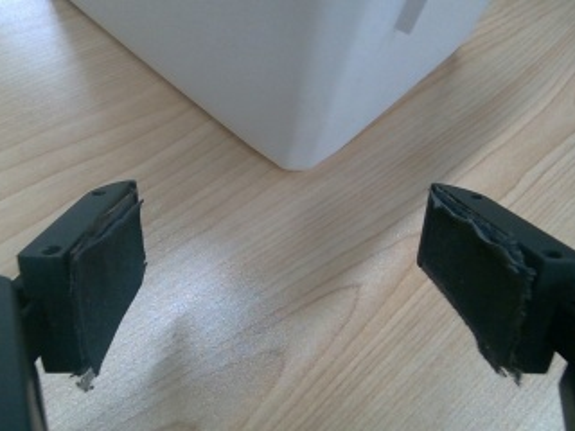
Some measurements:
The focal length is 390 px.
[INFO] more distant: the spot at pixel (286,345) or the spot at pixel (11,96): The spot at pixel (11,96)
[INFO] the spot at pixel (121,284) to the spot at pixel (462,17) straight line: 7.6 in
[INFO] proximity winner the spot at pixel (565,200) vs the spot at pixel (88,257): The spot at pixel (88,257)
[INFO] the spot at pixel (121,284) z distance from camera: 3.6 in
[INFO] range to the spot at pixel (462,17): 7.5 in
